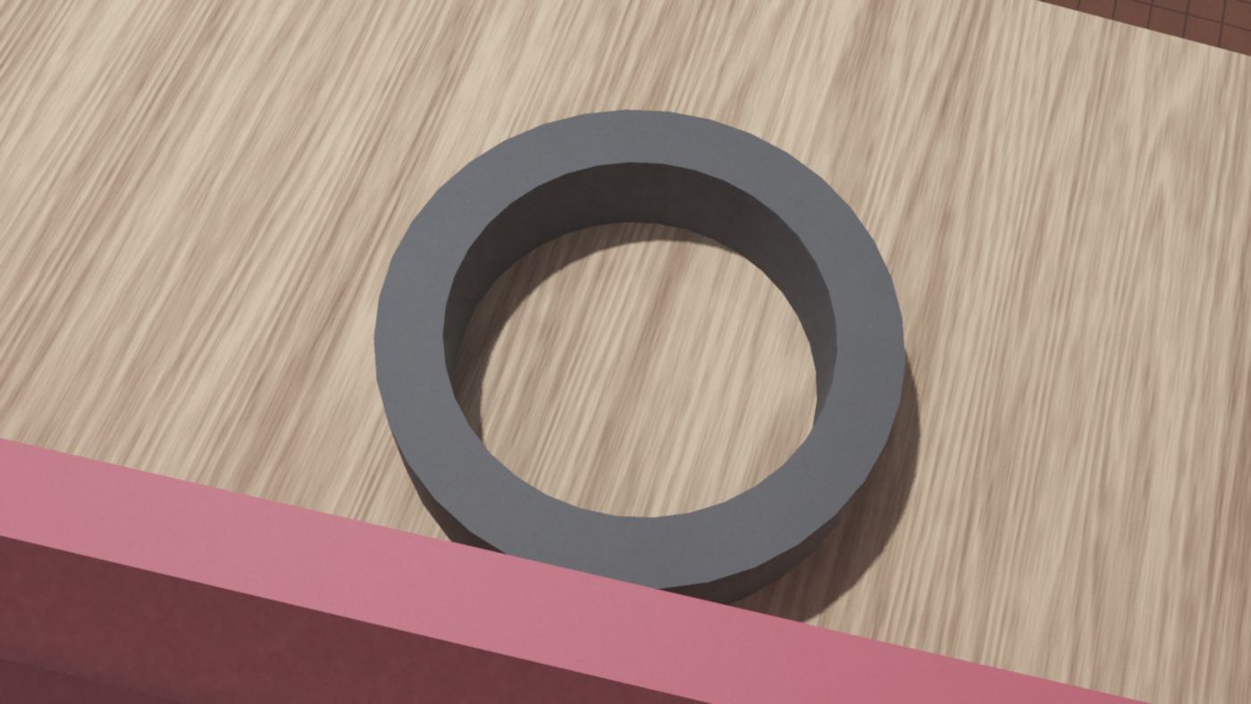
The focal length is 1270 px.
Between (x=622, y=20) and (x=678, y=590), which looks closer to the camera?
(x=678, y=590)

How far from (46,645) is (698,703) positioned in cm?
12.6

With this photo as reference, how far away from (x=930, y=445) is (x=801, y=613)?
0.04 m

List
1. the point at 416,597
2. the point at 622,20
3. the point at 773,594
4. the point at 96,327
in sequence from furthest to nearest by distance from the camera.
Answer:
the point at 622,20, the point at 96,327, the point at 773,594, the point at 416,597

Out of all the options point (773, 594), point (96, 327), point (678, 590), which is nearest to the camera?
point (678, 590)

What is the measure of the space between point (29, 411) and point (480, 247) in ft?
0.32

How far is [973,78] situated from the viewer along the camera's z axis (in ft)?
0.99

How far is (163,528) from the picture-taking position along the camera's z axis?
12.6 cm

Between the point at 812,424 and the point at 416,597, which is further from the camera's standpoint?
the point at 812,424

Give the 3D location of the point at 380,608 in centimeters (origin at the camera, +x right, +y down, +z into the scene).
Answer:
(-2.4, 2.5, 12.3)

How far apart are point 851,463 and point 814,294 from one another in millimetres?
41

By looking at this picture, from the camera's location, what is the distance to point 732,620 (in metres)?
0.12

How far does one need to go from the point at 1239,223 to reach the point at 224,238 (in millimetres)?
227

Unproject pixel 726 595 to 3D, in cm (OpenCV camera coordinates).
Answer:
(1.9, 4.6, 23.9)

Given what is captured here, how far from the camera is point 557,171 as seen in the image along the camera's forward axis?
0.851 ft

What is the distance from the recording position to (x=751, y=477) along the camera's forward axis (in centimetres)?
25.8

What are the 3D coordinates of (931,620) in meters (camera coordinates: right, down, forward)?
(0.059, 0.052, 0.247)

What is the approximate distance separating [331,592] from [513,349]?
147mm

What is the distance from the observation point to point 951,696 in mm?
121

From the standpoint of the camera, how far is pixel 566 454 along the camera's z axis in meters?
0.26

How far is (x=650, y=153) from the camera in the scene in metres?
0.26

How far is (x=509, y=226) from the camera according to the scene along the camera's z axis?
0.862ft

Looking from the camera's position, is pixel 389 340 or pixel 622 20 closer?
pixel 389 340
